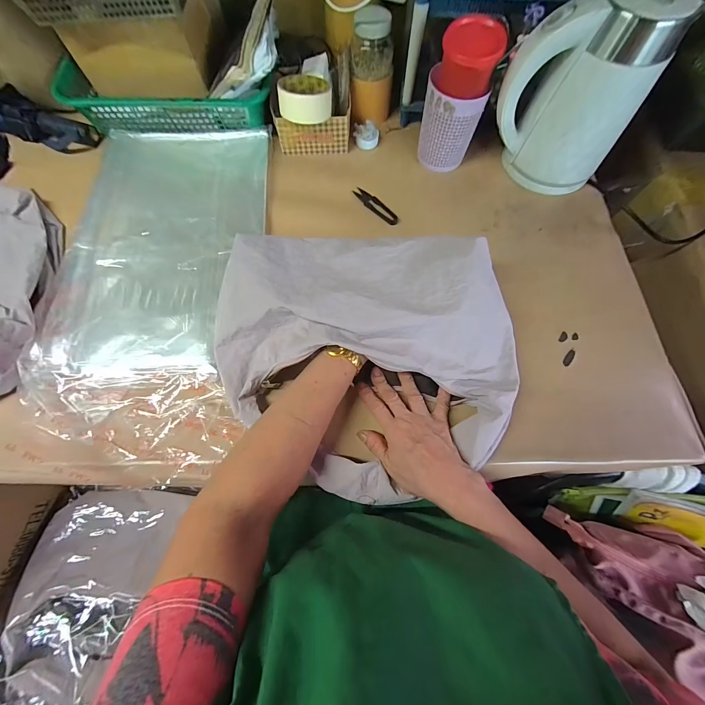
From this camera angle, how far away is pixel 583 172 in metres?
0.496

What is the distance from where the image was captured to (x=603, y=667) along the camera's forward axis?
0.181 meters

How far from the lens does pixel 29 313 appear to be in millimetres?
399

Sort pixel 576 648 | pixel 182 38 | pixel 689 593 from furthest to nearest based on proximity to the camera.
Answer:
pixel 182 38 > pixel 689 593 > pixel 576 648

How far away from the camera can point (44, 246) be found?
1.521ft

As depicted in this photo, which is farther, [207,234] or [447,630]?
[207,234]

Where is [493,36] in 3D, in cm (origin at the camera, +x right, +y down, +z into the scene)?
(17.9, -40.1, 39.4)

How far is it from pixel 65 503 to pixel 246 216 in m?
0.710

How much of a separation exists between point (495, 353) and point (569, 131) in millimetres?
352

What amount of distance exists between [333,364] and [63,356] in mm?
362

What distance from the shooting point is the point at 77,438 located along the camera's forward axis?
36.9 cm

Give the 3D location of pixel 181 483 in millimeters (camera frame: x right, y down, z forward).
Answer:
(-197, 151, 357)

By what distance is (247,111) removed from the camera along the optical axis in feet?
1.706

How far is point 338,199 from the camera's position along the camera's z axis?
52.5 centimetres

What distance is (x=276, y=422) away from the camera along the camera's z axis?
0.995 feet

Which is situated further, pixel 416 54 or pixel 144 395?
pixel 416 54

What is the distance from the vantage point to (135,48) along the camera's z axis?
48.2cm

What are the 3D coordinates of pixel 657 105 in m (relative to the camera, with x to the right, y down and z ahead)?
(0.589, -0.478, 0.600)

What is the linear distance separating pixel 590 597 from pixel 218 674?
332mm

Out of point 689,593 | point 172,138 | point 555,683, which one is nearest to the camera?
point 555,683

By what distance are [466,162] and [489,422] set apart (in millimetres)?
471

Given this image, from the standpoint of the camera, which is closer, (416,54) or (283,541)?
(283,541)

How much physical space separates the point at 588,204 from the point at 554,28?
0.251 metres
